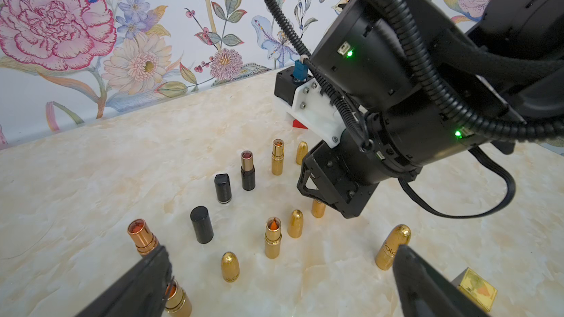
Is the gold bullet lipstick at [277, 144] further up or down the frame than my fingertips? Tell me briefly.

The gold bullet lipstick at [277, 144] is further up in the frame.

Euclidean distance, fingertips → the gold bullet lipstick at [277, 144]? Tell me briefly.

Something like 25.7 centimetres.

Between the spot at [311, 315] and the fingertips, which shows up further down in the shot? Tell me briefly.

In the shot, the spot at [311, 315] appears further down.

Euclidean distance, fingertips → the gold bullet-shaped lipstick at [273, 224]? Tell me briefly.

Something like 16.5 centimetres.

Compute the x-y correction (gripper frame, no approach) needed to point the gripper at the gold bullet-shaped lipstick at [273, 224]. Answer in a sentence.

It's 1.0 centimetres to the left and 11.4 centimetres down.

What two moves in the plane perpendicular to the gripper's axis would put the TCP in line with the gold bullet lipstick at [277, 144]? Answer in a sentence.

The in-plane displacement from the gripper axis to the gold bullet lipstick at [277, 144] amounts to 0.8 centimetres to the left and 8.9 centimetres down.

